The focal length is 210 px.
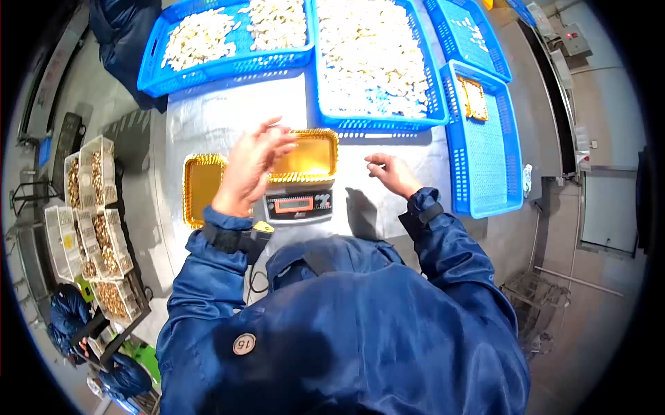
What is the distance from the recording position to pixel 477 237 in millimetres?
1633

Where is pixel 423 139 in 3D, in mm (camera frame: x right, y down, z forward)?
(334, -211, 664)

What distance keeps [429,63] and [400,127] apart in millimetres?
278

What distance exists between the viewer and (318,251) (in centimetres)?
40.3

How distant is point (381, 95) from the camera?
0.621m

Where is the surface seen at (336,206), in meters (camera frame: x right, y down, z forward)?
(0.030, 0.019, 0.643)

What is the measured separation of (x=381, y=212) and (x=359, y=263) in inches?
12.37

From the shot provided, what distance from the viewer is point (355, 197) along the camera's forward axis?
24.89 inches

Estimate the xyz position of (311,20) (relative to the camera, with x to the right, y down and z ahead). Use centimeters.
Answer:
(-4.6, -55.2, 47.7)

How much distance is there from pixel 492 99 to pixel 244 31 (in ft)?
3.587

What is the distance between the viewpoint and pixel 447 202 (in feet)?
2.221

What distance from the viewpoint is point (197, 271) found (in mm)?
267

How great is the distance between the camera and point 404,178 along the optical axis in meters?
0.421

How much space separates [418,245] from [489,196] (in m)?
0.608

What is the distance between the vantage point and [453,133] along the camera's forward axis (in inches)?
25.80

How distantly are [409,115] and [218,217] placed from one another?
63.2 cm

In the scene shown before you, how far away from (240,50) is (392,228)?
2.548 feet

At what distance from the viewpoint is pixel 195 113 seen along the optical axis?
0.532 m
